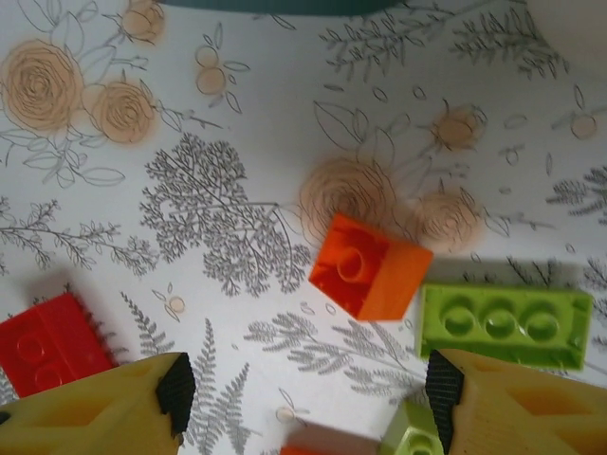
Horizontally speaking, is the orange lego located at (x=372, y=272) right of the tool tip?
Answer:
Yes.
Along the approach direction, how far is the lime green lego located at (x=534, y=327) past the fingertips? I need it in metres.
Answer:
0.046 meters more.
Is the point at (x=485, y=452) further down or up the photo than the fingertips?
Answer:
The point at (x=485, y=452) is further down in the photo.
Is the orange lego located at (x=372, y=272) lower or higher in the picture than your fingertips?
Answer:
The orange lego located at (x=372, y=272) is higher in the picture.
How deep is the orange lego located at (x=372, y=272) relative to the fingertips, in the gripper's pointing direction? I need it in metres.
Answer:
The orange lego located at (x=372, y=272) is 0.046 meters ahead.
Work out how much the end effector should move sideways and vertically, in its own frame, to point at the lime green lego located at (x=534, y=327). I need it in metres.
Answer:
To line the gripper up with the lime green lego located at (x=534, y=327) in its own frame, it should move 0.091 meters right and 0.027 meters down.
